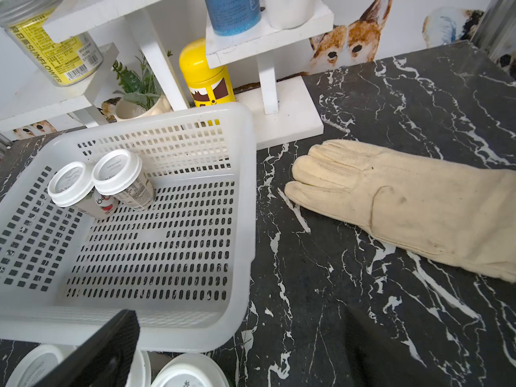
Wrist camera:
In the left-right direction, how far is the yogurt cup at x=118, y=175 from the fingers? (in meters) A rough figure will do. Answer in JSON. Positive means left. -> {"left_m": 0.17}
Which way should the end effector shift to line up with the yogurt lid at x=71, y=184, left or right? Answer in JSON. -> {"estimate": "left"}
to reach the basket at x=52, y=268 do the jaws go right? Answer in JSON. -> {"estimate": false}
